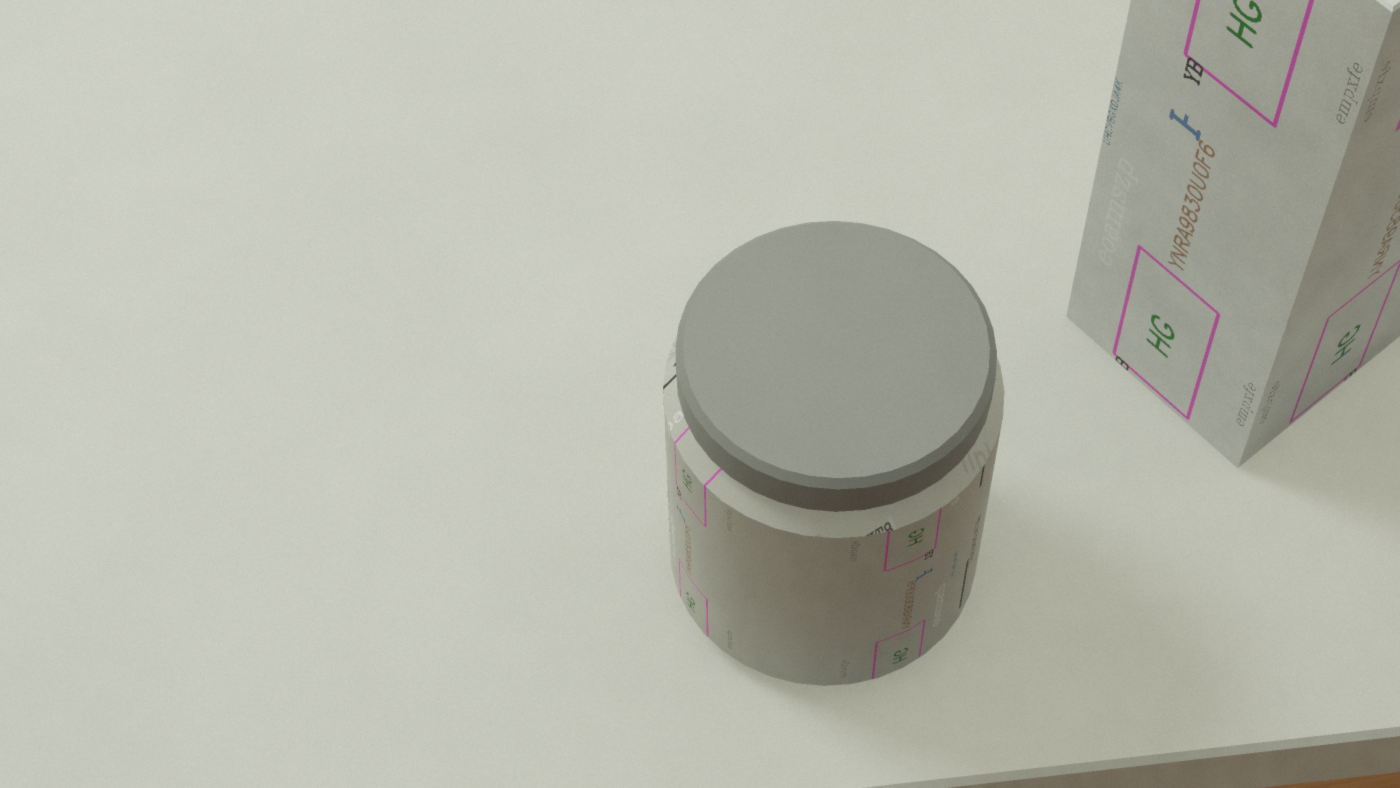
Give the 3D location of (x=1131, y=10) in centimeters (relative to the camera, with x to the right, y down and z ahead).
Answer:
(11.1, -9.9, 63.4)

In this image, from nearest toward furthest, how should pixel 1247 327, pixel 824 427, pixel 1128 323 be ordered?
1. pixel 824 427
2. pixel 1247 327
3. pixel 1128 323

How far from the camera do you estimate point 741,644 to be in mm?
676

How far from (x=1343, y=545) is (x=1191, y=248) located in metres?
0.104

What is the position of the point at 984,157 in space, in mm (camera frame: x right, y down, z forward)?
(91, -76, 788)

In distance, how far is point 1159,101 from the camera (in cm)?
64.8

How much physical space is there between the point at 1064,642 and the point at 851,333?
0.131m

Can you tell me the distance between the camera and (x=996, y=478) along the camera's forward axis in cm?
72.4

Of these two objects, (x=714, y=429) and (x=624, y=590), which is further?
(x=624, y=590)

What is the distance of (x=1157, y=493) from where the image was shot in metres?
0.721

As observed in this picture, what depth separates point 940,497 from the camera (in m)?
0.615

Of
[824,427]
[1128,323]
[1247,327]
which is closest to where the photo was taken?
[824,427]

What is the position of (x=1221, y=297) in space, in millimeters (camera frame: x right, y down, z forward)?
(144, -27, 678)

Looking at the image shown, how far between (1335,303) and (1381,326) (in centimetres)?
5.5

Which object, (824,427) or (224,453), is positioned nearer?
(824,427)

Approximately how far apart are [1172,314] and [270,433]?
0.878 ft

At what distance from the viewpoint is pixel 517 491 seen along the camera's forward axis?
28.49 inches

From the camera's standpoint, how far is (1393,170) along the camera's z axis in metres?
0.633

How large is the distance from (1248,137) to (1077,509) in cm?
13.9

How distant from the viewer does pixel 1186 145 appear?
0.650 m

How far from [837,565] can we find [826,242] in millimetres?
83

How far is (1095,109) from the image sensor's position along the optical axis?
2.619 feet
